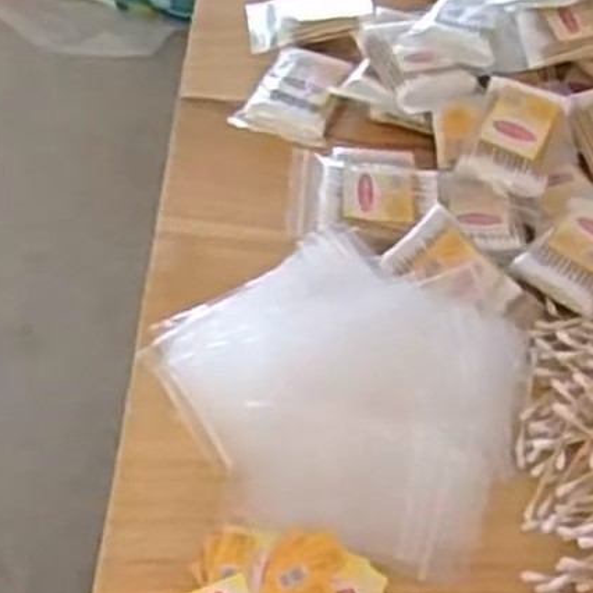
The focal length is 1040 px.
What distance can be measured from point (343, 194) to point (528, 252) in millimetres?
115

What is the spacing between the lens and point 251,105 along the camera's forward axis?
69.3cm

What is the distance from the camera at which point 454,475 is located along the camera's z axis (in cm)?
51.1

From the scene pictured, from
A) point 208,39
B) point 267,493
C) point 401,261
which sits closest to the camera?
point 267,493

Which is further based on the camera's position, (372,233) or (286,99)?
(286,99)

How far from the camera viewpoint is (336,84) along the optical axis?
69.4 cm

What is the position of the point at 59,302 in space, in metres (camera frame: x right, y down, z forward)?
(-0.267, 0.008, 1.226)

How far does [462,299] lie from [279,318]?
0.343 ft

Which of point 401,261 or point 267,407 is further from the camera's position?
point 401,261

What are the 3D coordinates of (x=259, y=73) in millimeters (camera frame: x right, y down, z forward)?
(-24, -155, 736)

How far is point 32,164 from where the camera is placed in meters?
1.332

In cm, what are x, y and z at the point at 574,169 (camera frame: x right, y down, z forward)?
(17.6, -8.1, 64.6)

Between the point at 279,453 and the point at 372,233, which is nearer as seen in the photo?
the point at 279,453

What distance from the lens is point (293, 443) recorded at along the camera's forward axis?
0.522m

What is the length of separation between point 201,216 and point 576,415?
259mm

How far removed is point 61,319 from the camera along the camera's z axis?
3.986 feet

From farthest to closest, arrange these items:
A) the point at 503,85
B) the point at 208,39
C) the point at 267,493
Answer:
1. the point at 208,39
2. the point at 503,85
3. the point at 267,493

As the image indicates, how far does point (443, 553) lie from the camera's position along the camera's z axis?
50.1 centimetres

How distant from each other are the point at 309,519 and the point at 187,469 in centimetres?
7.5

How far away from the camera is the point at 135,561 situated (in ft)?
1.674

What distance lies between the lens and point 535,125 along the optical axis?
2.075 ft

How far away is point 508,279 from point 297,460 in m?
0.168

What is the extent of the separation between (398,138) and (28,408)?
0.597 meters
